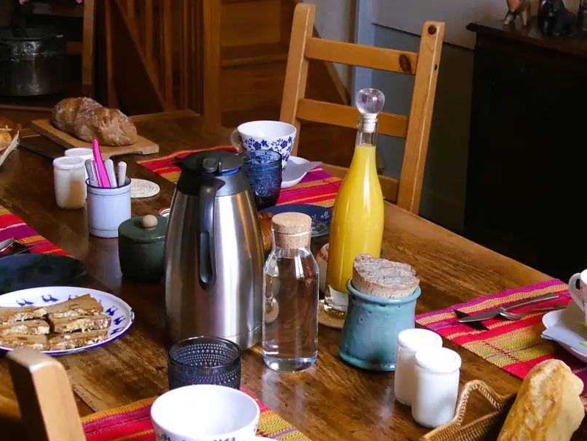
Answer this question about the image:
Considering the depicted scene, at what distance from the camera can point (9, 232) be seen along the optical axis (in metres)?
1.92

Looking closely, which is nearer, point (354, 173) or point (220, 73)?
point (354, 173)

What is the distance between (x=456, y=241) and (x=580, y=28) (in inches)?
58.9

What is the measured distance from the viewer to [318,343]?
4.95 ft

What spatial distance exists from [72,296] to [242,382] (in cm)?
34

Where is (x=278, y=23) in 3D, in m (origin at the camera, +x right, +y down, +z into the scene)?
(-0.06, -0.81, 4.66)

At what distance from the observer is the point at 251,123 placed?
2.23 meters

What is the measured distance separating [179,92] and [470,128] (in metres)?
1.37

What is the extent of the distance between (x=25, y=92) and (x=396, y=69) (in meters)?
2.43

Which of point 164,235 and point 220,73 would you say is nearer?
point 164,235

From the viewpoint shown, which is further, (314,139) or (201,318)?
(314,139)

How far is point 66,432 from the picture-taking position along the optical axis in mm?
824

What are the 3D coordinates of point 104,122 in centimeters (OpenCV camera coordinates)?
(-38, -20, 234)

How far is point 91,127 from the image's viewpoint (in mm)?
2349

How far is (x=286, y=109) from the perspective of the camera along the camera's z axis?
100 inches

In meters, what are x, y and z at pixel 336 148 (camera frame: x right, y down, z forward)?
(0.17, -0.28, 4.38)

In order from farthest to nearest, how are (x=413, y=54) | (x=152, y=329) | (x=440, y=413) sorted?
(x=413, y=54) > (x=152, y=329) > (x=440, y=413)

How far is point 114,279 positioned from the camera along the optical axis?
174cm

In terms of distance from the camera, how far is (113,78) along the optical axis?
15.1 feet

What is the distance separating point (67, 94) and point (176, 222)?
128 inches

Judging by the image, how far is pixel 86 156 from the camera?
2.13 meters

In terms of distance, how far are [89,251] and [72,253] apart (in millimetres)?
31

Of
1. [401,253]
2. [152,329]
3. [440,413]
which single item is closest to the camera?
[440,413]
